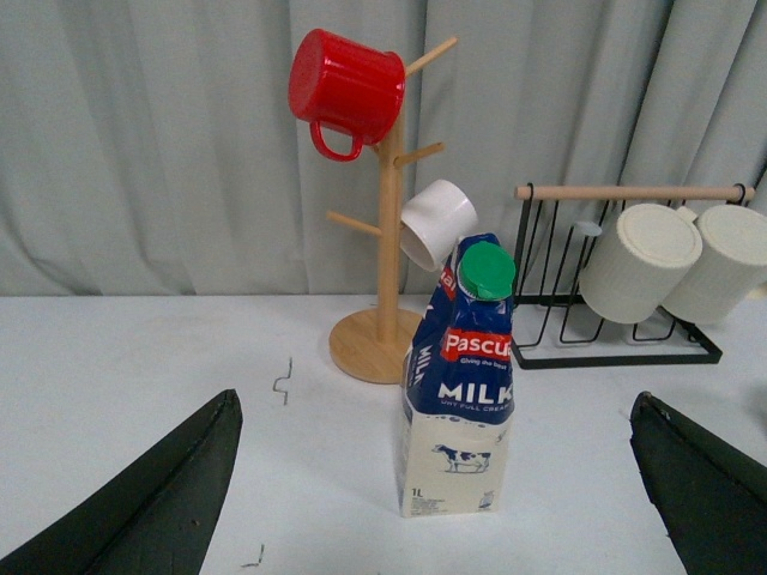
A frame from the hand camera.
The cup at (348, 84) is fixed in place; which horizontal direction should the green cap at (485, 270) be shifted to reach it? Answer: Left
Up or down: which image direction moves the gripper away from the cup at (348, 84)? Answer: Down
To put the cup at (348, 84) at the green cap at (485, 270), which way in the frame must it move? Answer with up or down. Answer: Down
